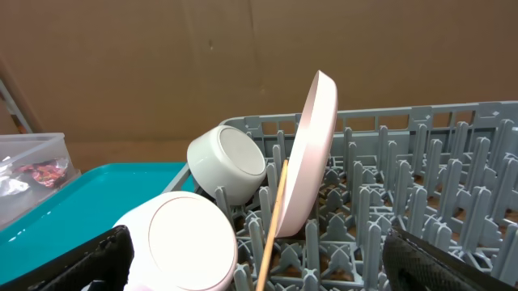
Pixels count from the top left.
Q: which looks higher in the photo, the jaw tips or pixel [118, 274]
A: The jaw tips
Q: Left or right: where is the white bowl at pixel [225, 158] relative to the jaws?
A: Left
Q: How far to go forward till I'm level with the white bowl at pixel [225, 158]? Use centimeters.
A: About 21.8 cm
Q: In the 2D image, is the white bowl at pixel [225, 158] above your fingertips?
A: Yes
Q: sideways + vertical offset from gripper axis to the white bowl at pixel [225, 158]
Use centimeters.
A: Left by 4.0 cm / down by 8.0 cm
